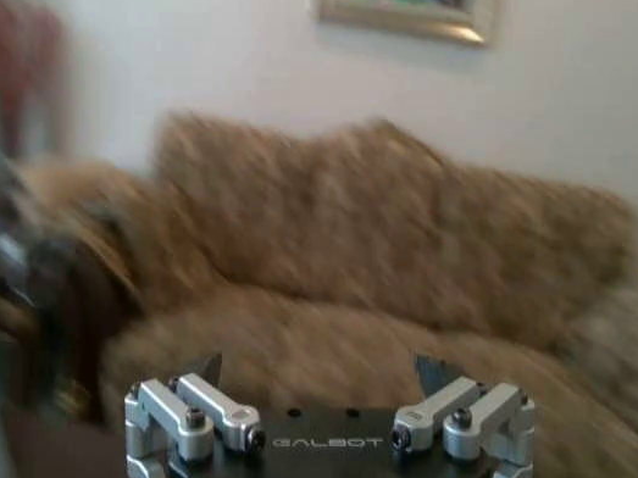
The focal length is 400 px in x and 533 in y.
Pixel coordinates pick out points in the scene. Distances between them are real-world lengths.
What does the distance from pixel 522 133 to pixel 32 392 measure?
2.22 metres

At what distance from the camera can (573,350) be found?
1601 millimetres

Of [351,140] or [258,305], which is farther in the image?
[351,140]

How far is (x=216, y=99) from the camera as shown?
6.485ft

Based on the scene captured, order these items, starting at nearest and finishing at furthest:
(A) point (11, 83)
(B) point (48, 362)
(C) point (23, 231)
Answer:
(B) point (48, 362), (C) point (23, 231), (A) point (11, 83)

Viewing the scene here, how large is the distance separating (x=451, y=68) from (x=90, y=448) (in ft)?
5.95

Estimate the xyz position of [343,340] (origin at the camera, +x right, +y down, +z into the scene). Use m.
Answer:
(0.082, 0.266, 1.398)

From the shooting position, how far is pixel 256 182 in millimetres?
1704

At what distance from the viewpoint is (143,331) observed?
48.15 inches

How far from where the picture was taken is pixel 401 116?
1941mm

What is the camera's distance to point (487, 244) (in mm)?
1657

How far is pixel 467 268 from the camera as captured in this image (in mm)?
1663

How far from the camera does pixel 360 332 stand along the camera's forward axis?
1475mm

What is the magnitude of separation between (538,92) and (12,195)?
2.53 meters

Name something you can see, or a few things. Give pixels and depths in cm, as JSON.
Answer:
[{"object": "sofa", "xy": [388, 251], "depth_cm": 169.2}]

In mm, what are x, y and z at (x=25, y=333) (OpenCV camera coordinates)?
(-991, 239, 1270)

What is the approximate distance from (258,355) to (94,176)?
104.4 centimetres
